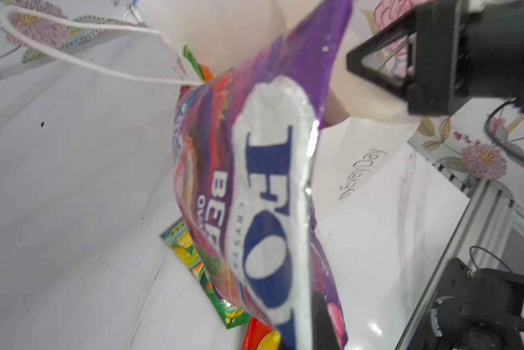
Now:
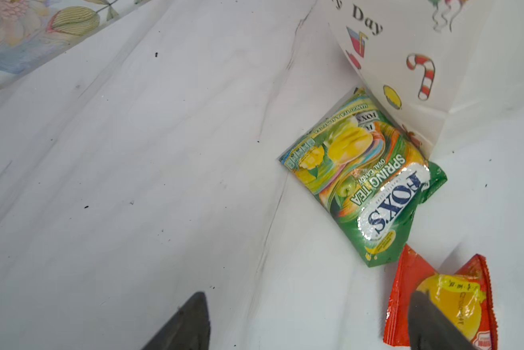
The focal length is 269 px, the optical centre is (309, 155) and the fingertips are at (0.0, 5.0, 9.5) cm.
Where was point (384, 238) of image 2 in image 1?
[240, 305]
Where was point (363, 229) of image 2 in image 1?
[224, 298]
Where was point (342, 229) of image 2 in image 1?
[208, 298]
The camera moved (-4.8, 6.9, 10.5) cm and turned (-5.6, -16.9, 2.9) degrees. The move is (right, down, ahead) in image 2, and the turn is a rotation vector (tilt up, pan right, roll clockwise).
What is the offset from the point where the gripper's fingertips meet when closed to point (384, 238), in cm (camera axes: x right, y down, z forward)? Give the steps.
Match in image 1: (240, 305)
Lens distortion: small
Without the rotation = (240, 305) rotated by (5.6, 16.9, -2.9) degrees = (329, 270)
Parallax in x = 329 - 384 = -55 px
Pixels from centre = 329 - 309 = 20 px
Depth = (focal length · move right - pixels from centre · move ahead) / parallax = (269 · (-4.8) - 20 · 10.5) / (-55) = (-1291.2 - 210) / (-55) = -1501.2 / (-55) = 27.3 cm
Right of the camera ≈ 7.6 cm
Down from the camera ≈ 7.8 cm
Offset = (right, down, depth) - fingertips = (7.6, 7.8, 27.3) - (0.0, 5.0, 9.5) = (7.6, 2.8, 17.8) cm
Is that point where the fingertips would close? no
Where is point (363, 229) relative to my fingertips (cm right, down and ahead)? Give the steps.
Match in image 1: (224, 298)
Lens distortion: small
Without the rotation = (224, 298) rotated by (5.6, 16.9, -2.9) degrees = (314, 262)
Parallax in x = 314 - 363 = -49 px
Pixels from centre = 314 - 309 = 5 px
Depth = (focal length · move right - pixels from centre · move ahead) / parallax = (269 · (-4.8) - 5 · 10.5) / (-49) = (-1291.2 - 52.5) / (-49) = -1343.7 / (-49) = 27.4 cm
Right of the camera ≈ 5.5 cm
Down from the camera ≈ 6.9 cm
Offset = (right, down, depth) - fingertips = (5.5, 6.9, 27.4) - (0.0, 5.0, 9.5) = (5.5, 1.9, 17.9) cm
Is that point where the fingertips would close? no
